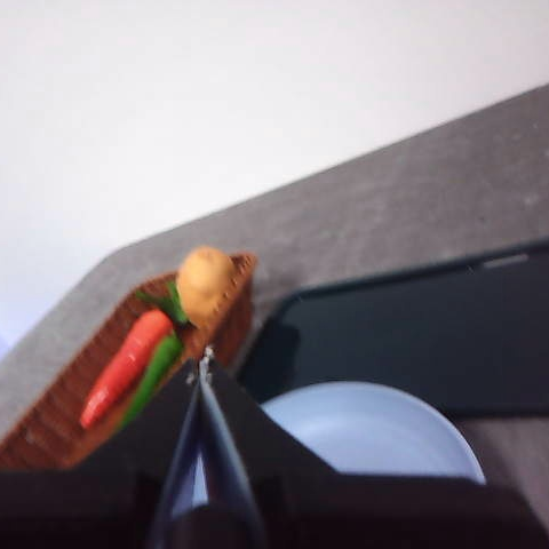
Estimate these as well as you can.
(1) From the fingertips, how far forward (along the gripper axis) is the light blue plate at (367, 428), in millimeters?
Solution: 173 mm
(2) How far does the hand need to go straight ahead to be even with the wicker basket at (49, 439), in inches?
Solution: 11.9 in
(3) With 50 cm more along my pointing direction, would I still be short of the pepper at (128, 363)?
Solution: no
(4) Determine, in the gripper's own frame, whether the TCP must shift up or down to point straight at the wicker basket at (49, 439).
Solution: down
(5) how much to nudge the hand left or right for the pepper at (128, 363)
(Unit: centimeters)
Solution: left by 7.3 cm
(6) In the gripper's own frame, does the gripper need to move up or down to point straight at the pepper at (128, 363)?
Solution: down
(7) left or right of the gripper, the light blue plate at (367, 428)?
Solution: right
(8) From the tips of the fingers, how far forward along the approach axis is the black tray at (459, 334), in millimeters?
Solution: 215 mm
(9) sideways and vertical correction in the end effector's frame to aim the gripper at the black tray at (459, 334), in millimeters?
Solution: right by 179 mm, down by 98 mm
